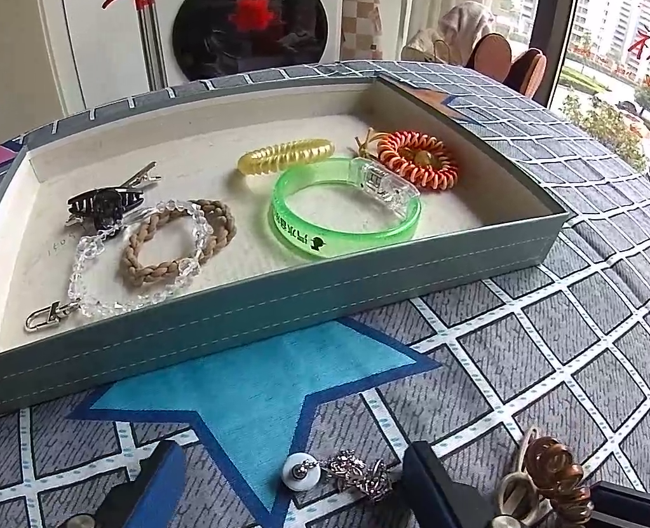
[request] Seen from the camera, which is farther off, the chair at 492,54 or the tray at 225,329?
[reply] The chair
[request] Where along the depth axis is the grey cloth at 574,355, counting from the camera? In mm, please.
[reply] 155 mm
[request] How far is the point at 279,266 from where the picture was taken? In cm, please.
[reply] 17.6 cm
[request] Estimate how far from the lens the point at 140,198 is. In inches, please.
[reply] 8.3 in
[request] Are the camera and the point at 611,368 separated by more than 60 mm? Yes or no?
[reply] Yes
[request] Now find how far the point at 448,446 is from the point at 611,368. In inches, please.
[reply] 4.1 in
